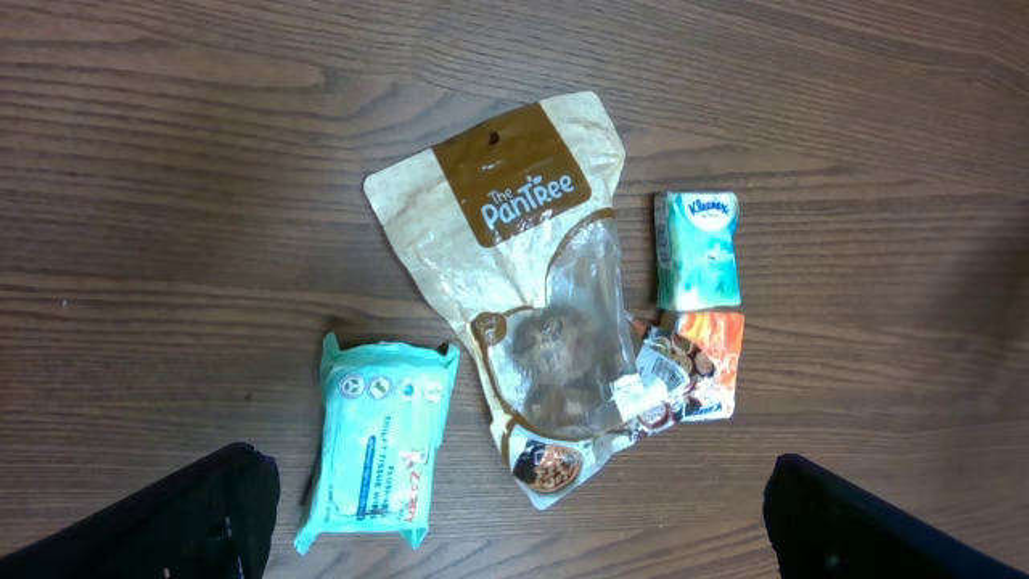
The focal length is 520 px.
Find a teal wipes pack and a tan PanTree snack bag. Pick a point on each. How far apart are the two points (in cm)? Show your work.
Teal wipes pack: at (388, 380), depth ≈ 29.3 cm
Tan PanTree snack bag: at (491, 206), depth ≈ 28.5 cm
Gap in the image plane ≈ 11.2 cm
Depth gap = 29.3 − 28.5 = 0.8 cm
Straight-line distance = √(gap in the image plane² + depth gap²) = √(11.2² + 0.8²) = 11.2 cm
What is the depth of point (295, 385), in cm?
30.0
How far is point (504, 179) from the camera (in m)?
0.287
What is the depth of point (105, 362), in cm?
27.2
